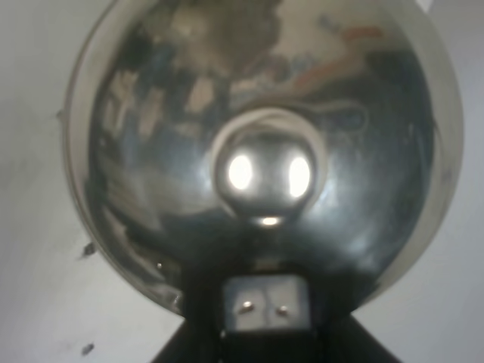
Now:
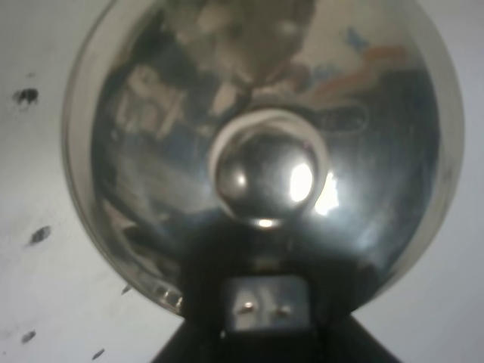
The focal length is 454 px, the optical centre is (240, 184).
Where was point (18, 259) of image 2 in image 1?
[72, 272]
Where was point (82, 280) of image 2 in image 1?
[135, 293]
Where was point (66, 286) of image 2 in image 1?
[120, 298]
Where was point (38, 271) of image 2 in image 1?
[92, 283]
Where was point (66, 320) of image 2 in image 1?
[122, 333]
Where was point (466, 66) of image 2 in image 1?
out of view
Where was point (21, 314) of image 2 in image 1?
[79, 326]
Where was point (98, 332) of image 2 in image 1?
[156, 346]
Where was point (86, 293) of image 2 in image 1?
[140, 306]
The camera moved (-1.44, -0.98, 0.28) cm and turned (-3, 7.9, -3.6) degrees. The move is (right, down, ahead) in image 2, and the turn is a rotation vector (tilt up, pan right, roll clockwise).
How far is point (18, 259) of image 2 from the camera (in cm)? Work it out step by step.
Same point in image 1: (72, 272)
Lens distortion: small
Corrected for the turn = (72, 272) rotated by (3, -7.9, 3.6) degrees = (-7, 239)
Parallax in x = -7 - 18 = -25 px
Pixels from centre = -7 - 240 = -247 px
Depth = (focal length * move right - pixels from centre * move ahead) / parallax = (454 * (-1.44) - (-247) * 0.28) / (-25) = (-653.76 - (-69.16)) / (-25) = -584.6 / (-25) = 23.4 cm
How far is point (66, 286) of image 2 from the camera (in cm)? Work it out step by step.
Same point in image 1: (120, 298)
Lens distortion: small
Corrected for the turn = (120, 298) rotated by (3, -7.9, 3.6) degrees = (45, 268)
Parallax in x = 45 - 66 = -21 px
Pixels from centre = 45 - 240 = -195 px
Depth = (focal length * move right - pixels from centre * move ahead) / parallax = (454 * (-1.44) - (-195) * 0.28) / (-21) = (-653.76 - (-54.6)) / (-21) = -599.16 / (-21) = 28.5 cm
